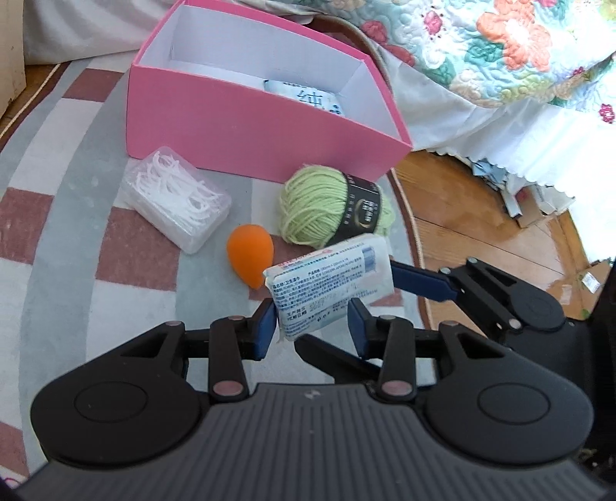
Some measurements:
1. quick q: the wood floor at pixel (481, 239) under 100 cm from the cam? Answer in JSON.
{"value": true}
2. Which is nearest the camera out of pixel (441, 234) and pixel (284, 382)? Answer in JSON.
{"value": "pixel (284, 382)"}
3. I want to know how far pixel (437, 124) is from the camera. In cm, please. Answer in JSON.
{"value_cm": 46.8}
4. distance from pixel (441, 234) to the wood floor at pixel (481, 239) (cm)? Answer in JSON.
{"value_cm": 17.3}
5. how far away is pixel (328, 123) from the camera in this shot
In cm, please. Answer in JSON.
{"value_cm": 24.6}
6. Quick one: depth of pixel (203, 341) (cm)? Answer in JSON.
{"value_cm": 8.9}
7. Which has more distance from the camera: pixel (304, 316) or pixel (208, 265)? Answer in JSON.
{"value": "pixel (208, 265)"}
